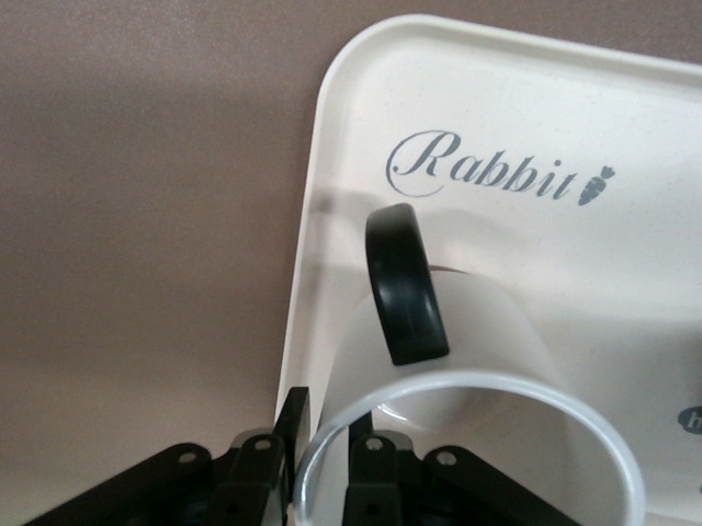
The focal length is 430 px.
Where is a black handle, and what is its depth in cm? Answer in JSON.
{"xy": [398, 269], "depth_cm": 11.4}
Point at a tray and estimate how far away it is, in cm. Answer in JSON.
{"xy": [542, 156], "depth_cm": 16.2}
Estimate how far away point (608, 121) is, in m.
0.155
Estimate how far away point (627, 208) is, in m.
0.166
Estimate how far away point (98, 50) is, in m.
0.165
